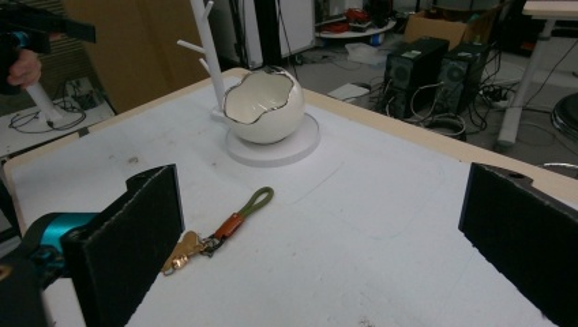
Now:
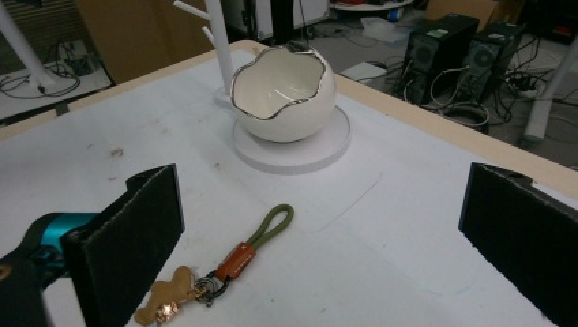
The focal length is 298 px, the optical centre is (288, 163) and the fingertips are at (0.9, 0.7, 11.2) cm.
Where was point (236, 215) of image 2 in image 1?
[229, 197]
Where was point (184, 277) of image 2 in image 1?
[191, 238]
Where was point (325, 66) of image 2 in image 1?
[293, 82]
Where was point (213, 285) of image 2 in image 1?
[212, 243]
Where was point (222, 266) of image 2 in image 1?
[219, 229]
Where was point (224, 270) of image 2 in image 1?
[220, 231]
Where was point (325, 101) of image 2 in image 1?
[295, 109]
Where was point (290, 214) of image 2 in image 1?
[271, 193]
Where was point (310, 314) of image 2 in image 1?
[284, 257]
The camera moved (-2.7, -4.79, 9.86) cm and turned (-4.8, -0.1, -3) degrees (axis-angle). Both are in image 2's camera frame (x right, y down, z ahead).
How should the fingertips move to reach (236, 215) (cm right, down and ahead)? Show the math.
Same point in image 1: (229, 197)
Lens distortion: small
With the camera's turn undone = (229, 197) rotated by (4.8, 0.1, 3) degrees = (229, 169)
Shift in y = 169 − 215 = -46 px
Pixels from centre = 169 − 163 = 6 px
Depth = (focal length × move down − pixels from centre × move ahead) ÷ shift = (298 × (-4.79) − 6 × 9.86) ÷ (-46) = (-1427.42 − 59.16) ÷ (-46) = -1486.58 ÷ (-46) = 32.3 cm
Right of the camera ≈ -5.7 cm
Down from the camera ≈ 5.8 cm
From the fingertips = (right, down, depth) − fingertips = (-5.7, 5.8, 32.3) − (0.9, 0.7, 11.2) = (-6.6, 5.1, 21.1) cm
Is that point where the fingertips would close? no
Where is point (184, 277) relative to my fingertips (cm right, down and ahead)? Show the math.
Same point in image 1: (191, 238)
Lens distortion: small
With the camera's turn undone = (191, 238) rotated by (4.8, 0.1, 3) degrees = (190, 207)
Shift in y = 207 − 277 = -70 px
Pixels from centre = 207 − 163 = 44 px
Depth = (focal length × move down − pixels from centre × move ahead) ÷ shift = (298 × (-4.79) − 44 × 9.86) ÷ (-70) = (-1427.42 − 433.84) ÷ (-70) = -1861.26 ÷ (-70) = 26.6 cm
Right of the camera ≈ -9.4 cm
Down from the camera ≈ 10.3 cm
From the fingertips = (right, down, depth) − fingertips = (-9.4, 10.3, 26.6) − (0.9, 0.7, 11.2) = (-10.3, 9.6, 15.4) cm
Is that point where the fingertips would close? no
